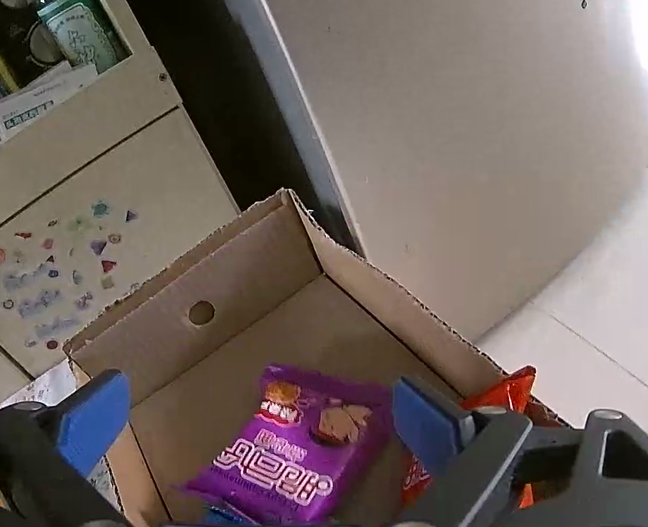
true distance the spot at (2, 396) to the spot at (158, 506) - 27 centimetres
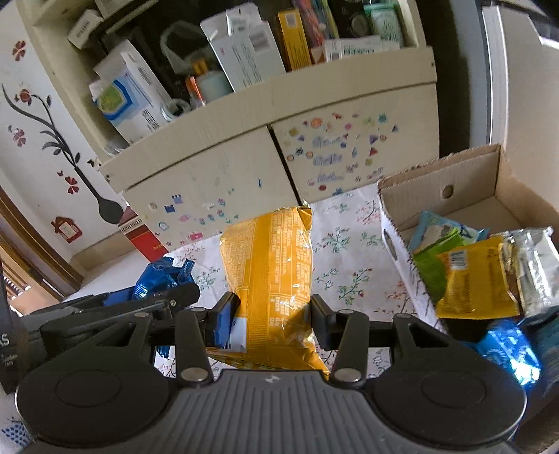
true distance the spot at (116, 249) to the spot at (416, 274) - 126 centimetres
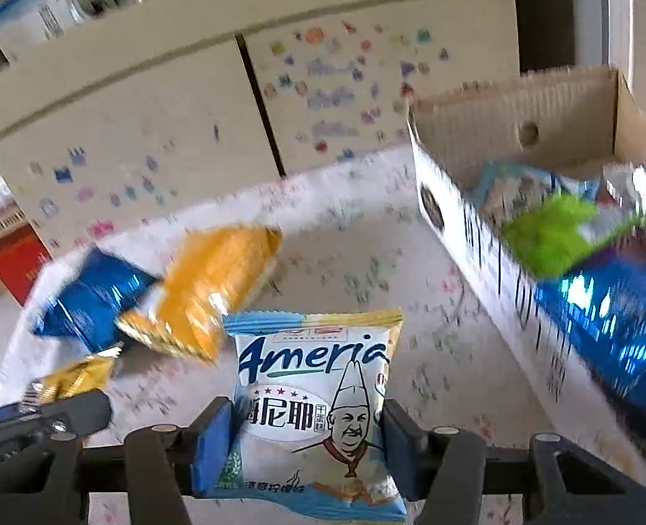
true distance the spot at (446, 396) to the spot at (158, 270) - 26 centimetres
